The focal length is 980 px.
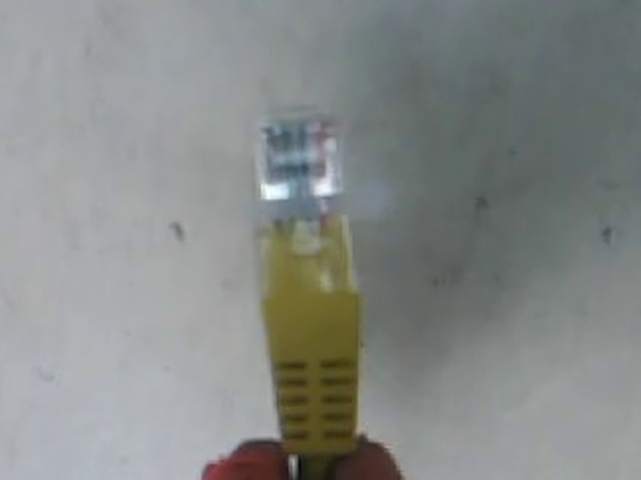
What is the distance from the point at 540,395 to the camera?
5.71 inches

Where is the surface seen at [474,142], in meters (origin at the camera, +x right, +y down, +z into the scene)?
(0.022, -0.014, 0.143)

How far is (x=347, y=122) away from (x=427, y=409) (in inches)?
1.74

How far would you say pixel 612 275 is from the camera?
14.3cm

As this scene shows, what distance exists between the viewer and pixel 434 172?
0.471ft

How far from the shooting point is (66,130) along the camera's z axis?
0.482 ft

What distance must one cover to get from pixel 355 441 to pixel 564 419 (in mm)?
47

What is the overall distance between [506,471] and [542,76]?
58mm

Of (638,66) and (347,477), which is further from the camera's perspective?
(638,66)

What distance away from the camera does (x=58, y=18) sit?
0.15 m

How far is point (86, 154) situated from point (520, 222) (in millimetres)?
65

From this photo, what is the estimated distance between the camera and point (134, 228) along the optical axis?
0.484 ft

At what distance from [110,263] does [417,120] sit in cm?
5.1

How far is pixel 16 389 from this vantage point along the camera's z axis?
0.15 meters

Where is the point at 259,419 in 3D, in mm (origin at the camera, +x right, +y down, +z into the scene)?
(-9, 27, 148)

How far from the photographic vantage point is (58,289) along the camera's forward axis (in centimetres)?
14.9

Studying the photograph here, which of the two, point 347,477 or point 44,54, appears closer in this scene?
point 347,477

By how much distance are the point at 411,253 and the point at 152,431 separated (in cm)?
4.8

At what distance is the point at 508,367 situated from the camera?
0.476ft

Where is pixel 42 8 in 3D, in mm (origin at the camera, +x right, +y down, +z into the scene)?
(-41, -34, 146)
